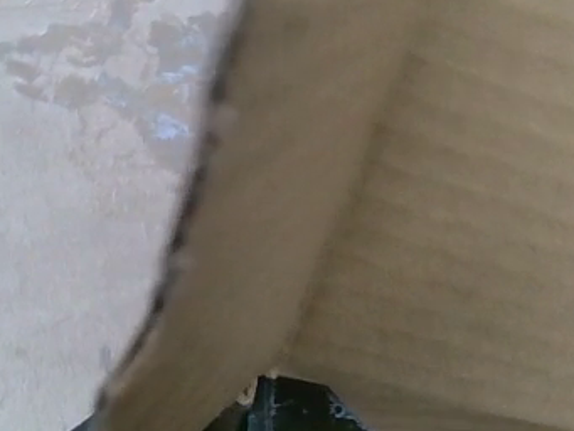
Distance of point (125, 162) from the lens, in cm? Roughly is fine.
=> 30 cm.
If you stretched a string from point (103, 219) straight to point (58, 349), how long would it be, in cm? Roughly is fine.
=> 5 cm.
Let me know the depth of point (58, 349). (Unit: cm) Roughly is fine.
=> 25 cm.
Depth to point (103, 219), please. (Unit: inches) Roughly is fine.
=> 11 in.
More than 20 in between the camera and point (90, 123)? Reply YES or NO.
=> NO.
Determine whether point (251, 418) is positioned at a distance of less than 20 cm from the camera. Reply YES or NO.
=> YES.
